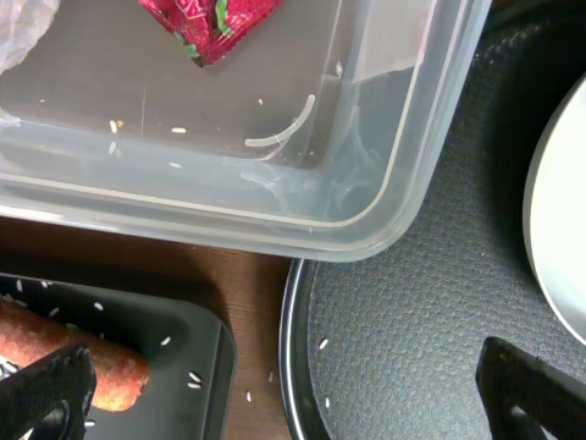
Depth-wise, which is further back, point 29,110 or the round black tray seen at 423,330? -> the round black tray seen at 423,330
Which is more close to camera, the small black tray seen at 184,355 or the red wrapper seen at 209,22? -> the red wrapper
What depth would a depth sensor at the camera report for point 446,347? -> approximately 22.2 centimetres
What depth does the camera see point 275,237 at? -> approximately 10.4 centimetres
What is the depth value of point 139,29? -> approximately 17.6 centimetres
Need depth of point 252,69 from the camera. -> approximately 18.3 centimetres
